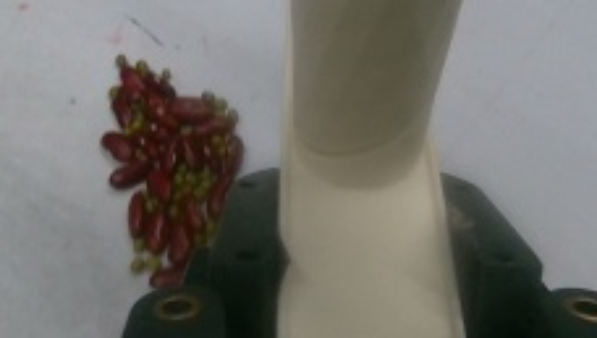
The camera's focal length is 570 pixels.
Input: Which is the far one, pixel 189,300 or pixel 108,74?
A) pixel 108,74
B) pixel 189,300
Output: A) pixel 108,74
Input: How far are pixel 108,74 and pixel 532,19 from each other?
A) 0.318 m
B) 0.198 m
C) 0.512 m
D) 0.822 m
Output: B) 0.198 m
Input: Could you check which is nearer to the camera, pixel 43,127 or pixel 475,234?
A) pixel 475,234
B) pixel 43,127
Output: A) pixel 475,234
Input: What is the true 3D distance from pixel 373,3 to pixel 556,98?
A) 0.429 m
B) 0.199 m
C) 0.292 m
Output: B) 0.199 m
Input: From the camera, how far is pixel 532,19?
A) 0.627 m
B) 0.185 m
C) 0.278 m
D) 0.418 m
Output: C) 0.278 m
